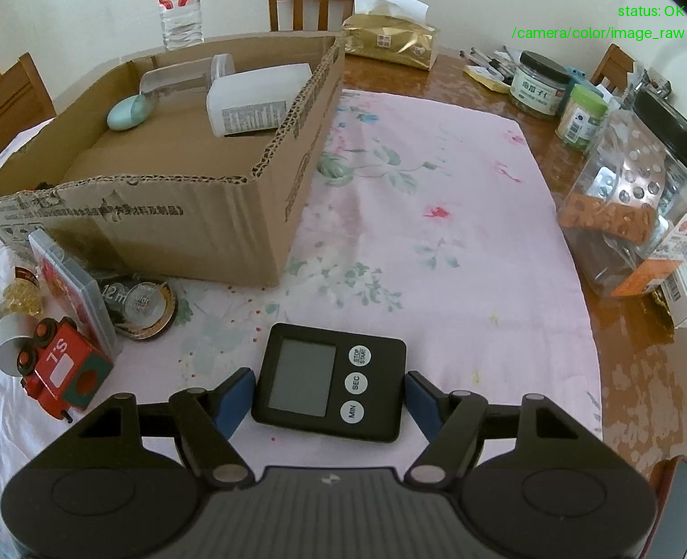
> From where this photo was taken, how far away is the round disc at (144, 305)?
6.5 in
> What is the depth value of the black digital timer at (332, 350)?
5.6 in
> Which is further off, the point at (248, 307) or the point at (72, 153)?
the point at (72, 153)
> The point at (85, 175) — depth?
8.8 in
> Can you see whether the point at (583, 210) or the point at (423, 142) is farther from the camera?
the point at (423, 142)
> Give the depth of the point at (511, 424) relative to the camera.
3.1 in
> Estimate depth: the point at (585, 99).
10.6 in
